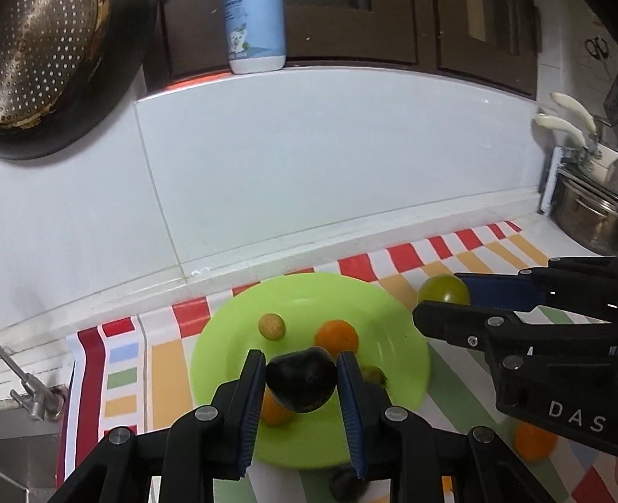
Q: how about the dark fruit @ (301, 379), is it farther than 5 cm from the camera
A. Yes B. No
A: A.
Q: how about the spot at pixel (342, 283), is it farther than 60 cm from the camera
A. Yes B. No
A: B.
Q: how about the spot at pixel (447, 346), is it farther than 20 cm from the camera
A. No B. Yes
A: B.
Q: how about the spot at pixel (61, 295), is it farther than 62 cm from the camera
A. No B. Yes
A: A.
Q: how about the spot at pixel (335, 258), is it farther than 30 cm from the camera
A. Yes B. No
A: A.
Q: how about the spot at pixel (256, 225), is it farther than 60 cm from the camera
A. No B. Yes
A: A.
